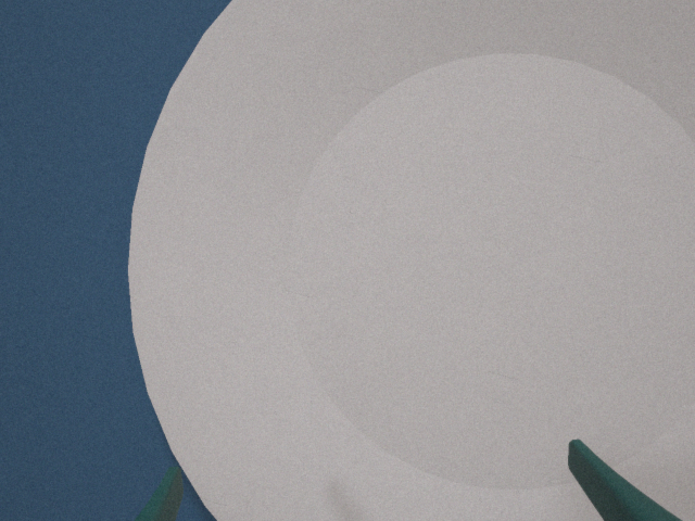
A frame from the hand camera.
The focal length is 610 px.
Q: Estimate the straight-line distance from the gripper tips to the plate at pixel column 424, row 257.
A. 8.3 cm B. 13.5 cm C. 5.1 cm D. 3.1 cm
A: A
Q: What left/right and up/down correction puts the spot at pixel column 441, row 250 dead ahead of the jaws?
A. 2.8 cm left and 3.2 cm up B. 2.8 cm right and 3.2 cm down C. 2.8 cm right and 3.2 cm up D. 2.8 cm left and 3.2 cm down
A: C
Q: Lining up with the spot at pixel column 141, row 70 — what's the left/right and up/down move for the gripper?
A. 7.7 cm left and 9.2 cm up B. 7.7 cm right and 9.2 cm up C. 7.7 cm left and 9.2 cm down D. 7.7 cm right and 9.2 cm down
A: A
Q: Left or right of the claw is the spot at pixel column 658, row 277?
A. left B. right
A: B
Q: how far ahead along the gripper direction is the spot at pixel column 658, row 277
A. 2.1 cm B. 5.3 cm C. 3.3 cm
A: B
